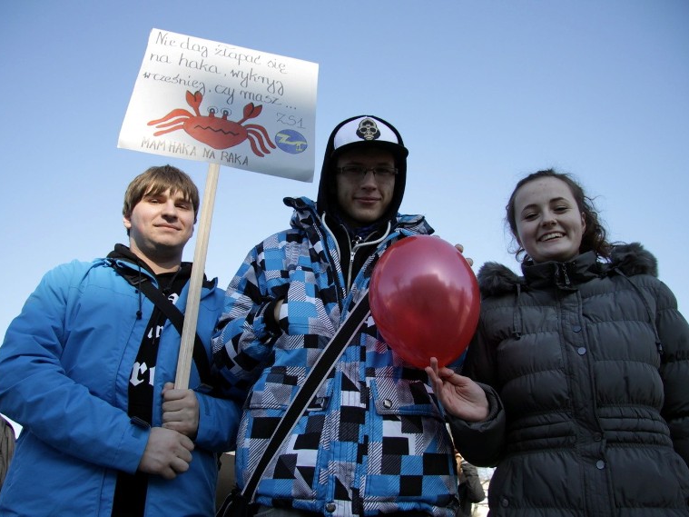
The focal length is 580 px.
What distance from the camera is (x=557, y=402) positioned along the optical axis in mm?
2224

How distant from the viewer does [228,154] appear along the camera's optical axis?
3007 millimetres

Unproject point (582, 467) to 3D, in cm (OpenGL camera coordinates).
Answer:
(85, -75, -208)

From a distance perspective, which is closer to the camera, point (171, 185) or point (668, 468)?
point (668, 468)

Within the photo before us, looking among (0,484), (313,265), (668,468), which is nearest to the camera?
(668,468)

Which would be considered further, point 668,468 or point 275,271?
point 275,271

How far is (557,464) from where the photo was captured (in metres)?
2.12

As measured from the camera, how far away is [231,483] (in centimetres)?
322

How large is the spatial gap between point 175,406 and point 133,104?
1.56 m

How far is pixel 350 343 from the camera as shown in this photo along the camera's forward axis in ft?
7.81

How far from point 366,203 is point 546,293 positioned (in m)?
0.92

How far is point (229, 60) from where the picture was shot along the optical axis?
10.6ft

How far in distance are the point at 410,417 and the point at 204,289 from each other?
4.23 ft

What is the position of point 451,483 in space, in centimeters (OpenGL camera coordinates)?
(40, -85, -218)

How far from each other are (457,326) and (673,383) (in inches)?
35.9

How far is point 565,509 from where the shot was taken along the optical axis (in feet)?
6.74

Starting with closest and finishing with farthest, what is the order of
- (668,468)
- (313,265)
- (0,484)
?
(668,468), (313,265), (0,484)

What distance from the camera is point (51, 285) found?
261 centimetres

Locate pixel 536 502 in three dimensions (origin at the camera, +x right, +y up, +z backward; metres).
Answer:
(0.70, -0.88, -2.11)

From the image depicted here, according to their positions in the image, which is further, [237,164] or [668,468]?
[237,164]

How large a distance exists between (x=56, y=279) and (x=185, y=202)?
2.54ft

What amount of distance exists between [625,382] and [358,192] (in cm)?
142

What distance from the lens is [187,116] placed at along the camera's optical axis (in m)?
3.03
